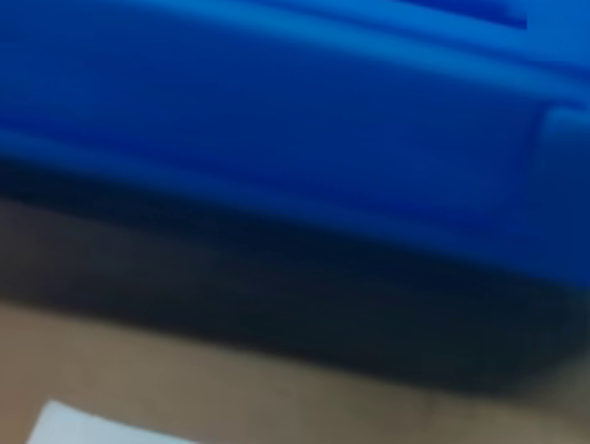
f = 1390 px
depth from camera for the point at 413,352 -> 223 millimeters
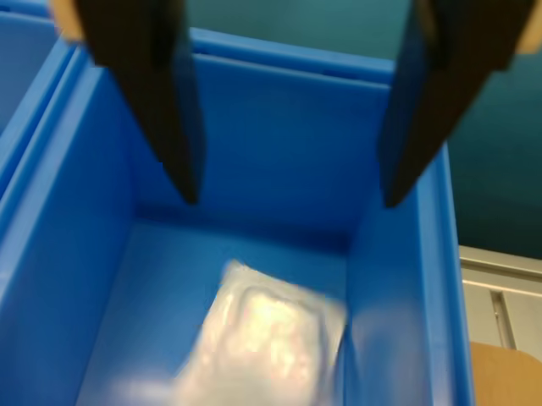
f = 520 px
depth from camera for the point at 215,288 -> 299 millimeters
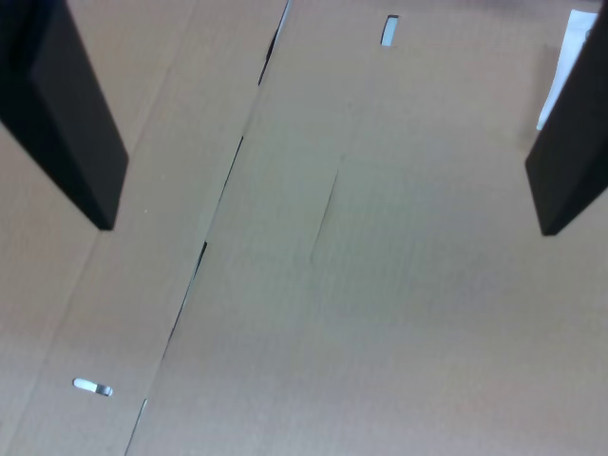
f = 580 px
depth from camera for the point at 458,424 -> 321 millimeters
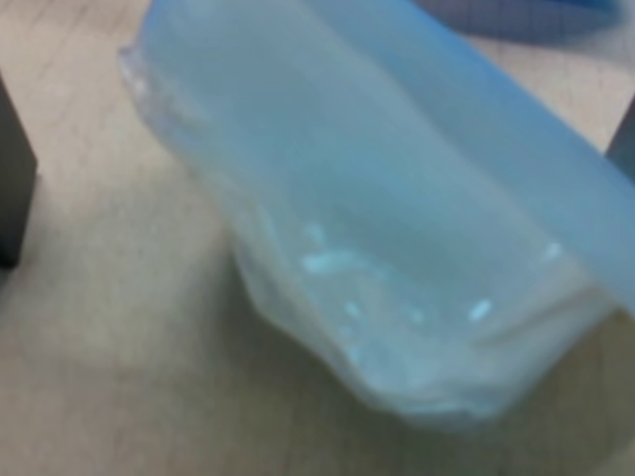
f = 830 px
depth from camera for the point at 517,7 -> 182 millimeters
